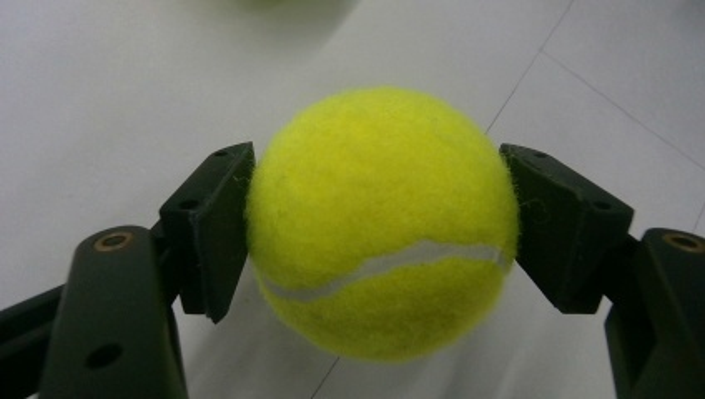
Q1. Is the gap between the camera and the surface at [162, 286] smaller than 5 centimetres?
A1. no

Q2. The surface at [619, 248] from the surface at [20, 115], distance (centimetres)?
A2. approximately 17 centimetres

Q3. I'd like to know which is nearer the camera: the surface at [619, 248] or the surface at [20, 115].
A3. the surface at [619, 248]

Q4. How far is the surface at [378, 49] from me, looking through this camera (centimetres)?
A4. approximately 14 centimetres

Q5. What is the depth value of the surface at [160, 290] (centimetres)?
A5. approximately 6 centimetres

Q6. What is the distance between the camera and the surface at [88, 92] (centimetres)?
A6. approximately 12 centimetres

